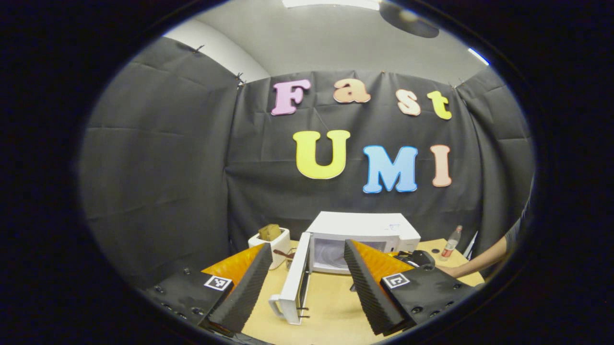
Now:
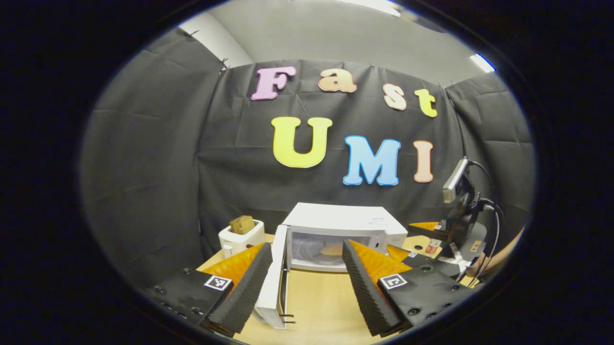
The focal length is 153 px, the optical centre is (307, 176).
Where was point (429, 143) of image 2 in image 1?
[445, 147]
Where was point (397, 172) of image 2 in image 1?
[415, 178]
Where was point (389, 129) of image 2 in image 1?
[405, 136]
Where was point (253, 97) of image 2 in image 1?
[273, 112]
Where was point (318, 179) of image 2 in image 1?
[340, 189]
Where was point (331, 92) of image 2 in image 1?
[346, 104]
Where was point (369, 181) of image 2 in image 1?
[388, 188]
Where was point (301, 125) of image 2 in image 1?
[320, 138]
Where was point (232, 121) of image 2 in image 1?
[256, 137]
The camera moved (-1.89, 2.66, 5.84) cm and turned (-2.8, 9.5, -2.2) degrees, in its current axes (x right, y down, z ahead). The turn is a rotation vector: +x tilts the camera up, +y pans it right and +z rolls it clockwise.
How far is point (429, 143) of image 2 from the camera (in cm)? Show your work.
Same point in image 1: (445, 147)
Lens distortion: too large to triangulate
Depth by eye ≈ 78.4 cm
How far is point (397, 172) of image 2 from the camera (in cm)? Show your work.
Same point in image 1: (415, 178)
Lens distortion: too large to triangulate
Depth by eye ≈ 83.8 cm
